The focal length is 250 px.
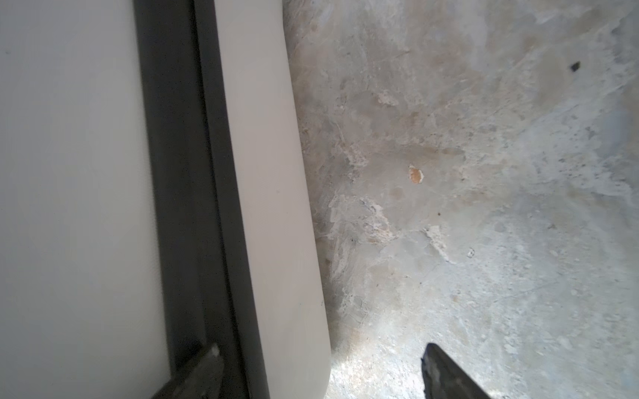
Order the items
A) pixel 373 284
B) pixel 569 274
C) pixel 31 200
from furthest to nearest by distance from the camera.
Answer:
pixel 373 284 > pixel 569 274 > pixel 31 200

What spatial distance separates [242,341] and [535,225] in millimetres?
156

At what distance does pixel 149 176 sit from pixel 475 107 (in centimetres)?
16.5

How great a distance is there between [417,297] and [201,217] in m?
0.139

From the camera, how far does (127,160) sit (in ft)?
0.255

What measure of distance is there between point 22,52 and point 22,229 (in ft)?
0.132

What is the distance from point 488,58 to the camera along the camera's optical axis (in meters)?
0.146

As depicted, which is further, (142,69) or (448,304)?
(448,304)

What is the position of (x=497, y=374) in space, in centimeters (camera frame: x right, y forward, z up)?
(10.2, 14.1, -9.5)

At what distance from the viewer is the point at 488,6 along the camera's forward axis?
14.6cm

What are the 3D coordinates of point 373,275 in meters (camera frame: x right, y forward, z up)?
(0.038, 0.178, -0.052)

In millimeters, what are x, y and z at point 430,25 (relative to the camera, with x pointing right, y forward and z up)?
(67, 161, 98)

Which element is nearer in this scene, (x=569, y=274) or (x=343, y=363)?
(x=569, y=274)

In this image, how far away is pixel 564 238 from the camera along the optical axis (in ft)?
0.423

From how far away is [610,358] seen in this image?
120mm

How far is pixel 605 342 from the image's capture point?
0.121 meters

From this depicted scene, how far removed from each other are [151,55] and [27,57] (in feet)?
0.100

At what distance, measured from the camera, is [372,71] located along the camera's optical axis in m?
0.178

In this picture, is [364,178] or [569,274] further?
[364,178]

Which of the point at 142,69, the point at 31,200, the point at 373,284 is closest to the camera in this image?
the point at 31,200

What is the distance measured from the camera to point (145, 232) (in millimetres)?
80

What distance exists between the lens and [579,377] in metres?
0.125

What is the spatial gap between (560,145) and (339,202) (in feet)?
0.411
